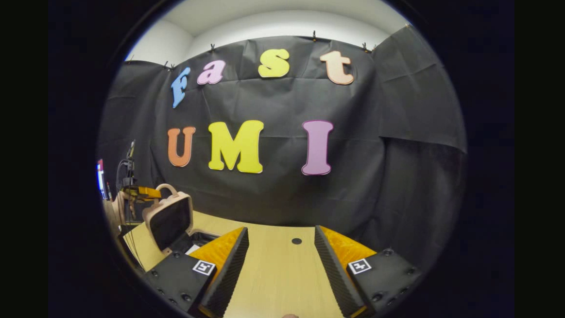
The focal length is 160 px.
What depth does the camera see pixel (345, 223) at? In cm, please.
about 80 centimeters
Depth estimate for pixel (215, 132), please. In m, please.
about 0.81 meters
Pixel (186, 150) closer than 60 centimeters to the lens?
nope
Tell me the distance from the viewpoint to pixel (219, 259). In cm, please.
about 8 centimeters
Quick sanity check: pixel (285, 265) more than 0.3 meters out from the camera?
yep
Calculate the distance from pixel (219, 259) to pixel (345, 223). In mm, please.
about 915 millimeters
